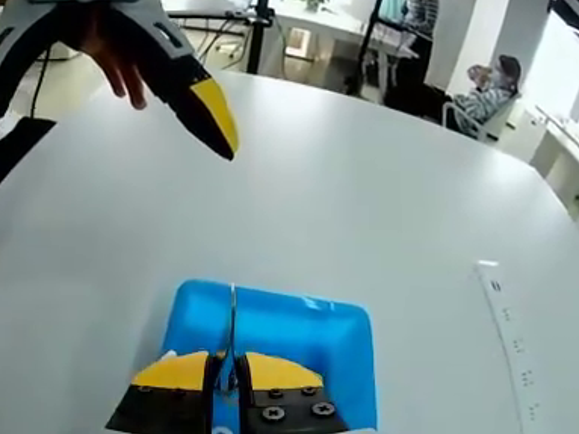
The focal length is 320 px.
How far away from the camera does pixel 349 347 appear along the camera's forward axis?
197mm

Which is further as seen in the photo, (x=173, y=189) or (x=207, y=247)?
(x=173, y=189)

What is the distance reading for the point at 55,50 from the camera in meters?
2.20

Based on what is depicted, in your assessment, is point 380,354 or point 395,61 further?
point 395,61

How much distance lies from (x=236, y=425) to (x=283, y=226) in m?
0.19

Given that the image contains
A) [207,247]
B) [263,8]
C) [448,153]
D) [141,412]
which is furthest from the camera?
[263,8]

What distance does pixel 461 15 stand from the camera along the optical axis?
9.960 ft

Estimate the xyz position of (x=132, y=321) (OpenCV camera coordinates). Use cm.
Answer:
(-10.9, 7.6, 19.9)

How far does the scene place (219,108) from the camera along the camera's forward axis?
0.17 m

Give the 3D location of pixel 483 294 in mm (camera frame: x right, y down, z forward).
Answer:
(232, 89, 320)

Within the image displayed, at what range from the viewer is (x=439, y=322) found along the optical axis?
0.28m

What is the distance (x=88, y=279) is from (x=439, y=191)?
470mm

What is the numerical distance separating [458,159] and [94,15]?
647 mm

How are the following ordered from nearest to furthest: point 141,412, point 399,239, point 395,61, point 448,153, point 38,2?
point 141,412, point 38,2, point 399,239, point 448,153, point 395,61

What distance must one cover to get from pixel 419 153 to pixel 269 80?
32.8 centimetres

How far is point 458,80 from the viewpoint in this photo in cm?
343.8

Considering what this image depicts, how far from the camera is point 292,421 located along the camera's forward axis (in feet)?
0.23

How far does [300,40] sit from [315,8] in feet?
2.51

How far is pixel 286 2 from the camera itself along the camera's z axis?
2507mm

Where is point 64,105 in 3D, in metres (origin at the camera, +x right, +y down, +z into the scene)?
(-1.487, -0.770, 1.665)

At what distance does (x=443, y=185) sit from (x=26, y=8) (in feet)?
1.81

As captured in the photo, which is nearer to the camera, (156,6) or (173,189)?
(156,6)

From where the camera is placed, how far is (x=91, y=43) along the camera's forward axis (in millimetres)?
171
